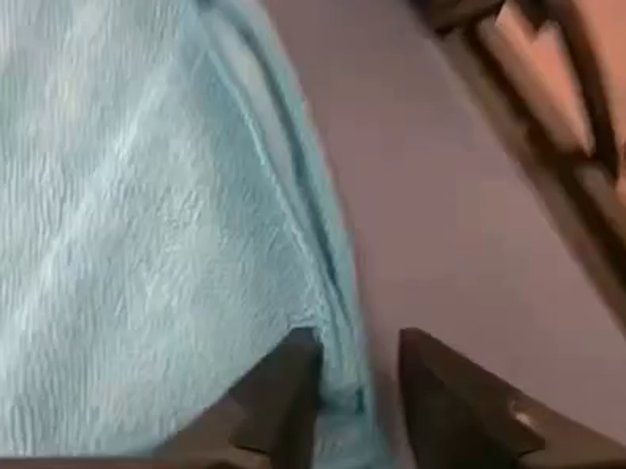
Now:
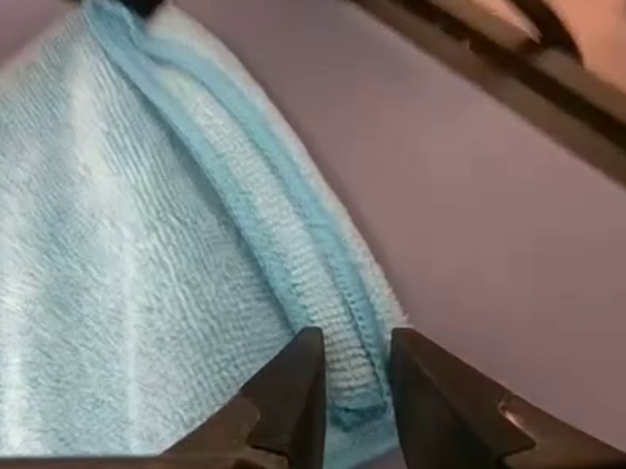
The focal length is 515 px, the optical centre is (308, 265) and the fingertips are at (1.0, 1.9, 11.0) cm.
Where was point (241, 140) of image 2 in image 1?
[276, 118]
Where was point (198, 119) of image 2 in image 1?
[241, 76]
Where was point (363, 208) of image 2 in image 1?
[363, 234]
